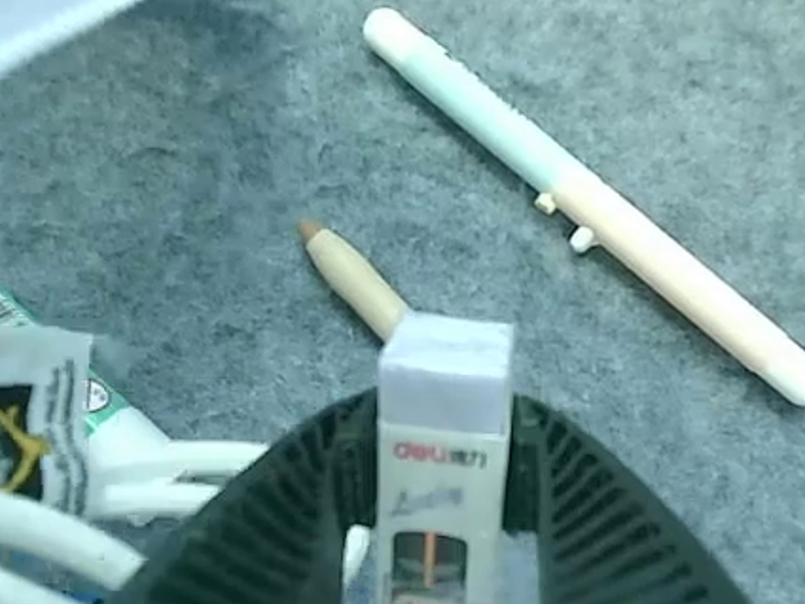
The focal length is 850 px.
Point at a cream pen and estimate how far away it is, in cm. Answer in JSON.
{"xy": [567, 186], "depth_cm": 20.5}
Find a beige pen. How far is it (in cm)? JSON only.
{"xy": [351, 277], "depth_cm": 20.8}
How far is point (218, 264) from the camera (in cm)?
21.9
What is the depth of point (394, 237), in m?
0.216
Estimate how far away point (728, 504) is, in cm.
20.6
